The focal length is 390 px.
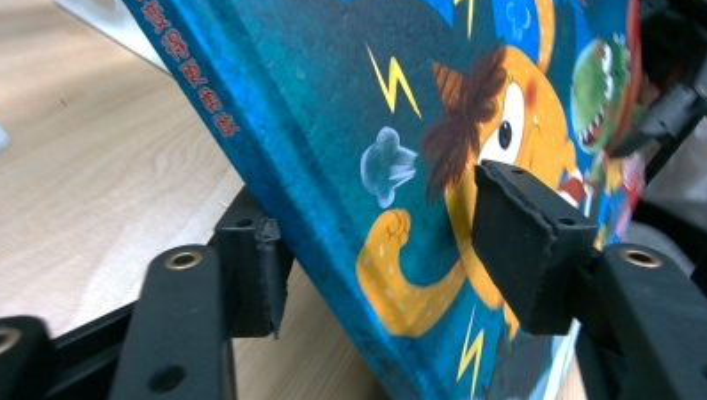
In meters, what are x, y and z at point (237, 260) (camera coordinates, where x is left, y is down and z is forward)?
(0.023, 0.012, 0.075)

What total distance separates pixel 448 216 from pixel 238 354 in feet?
0.36

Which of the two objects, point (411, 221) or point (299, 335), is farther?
point (299, 335)

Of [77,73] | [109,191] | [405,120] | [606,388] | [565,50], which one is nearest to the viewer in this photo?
[606,388]

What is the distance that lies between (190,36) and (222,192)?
157mm

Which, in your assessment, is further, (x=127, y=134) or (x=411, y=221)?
(x=127, y=134)

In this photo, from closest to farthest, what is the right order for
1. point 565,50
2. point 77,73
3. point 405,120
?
point 405,120
point 565,50
point 77,73

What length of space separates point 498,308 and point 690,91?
0.508ft

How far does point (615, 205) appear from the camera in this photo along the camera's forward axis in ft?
0.62

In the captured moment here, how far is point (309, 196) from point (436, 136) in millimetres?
39

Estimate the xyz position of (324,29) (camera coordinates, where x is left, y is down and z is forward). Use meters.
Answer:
(0.006, -0.034, 0.077)

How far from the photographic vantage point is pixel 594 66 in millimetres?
169

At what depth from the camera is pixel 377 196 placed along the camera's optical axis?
0.282ft

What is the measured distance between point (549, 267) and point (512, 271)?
1.2cm

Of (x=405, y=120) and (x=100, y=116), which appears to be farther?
(x=100, y=116)

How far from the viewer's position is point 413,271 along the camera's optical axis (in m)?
0.09

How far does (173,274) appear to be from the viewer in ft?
0.22

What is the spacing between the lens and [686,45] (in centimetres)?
20.6

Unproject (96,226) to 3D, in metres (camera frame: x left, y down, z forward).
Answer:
(0.118, 0.012, 0.179)

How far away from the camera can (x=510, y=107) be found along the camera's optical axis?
122 mm

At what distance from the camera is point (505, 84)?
119mm

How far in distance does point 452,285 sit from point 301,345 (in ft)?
0.30

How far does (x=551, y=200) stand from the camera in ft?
0.26
